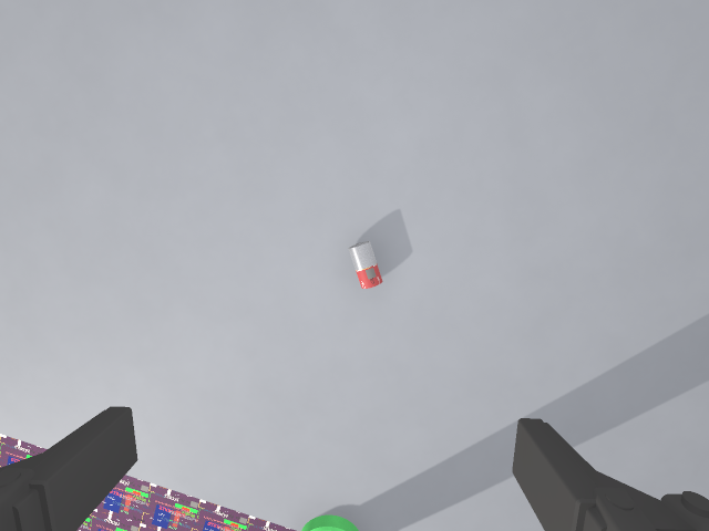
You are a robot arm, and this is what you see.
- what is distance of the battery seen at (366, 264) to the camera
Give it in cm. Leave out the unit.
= 37.4
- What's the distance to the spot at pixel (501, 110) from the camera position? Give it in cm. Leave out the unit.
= 36.3
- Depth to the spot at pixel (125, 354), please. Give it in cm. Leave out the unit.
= 43.7
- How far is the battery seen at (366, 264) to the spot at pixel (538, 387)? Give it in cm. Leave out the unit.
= 27.1
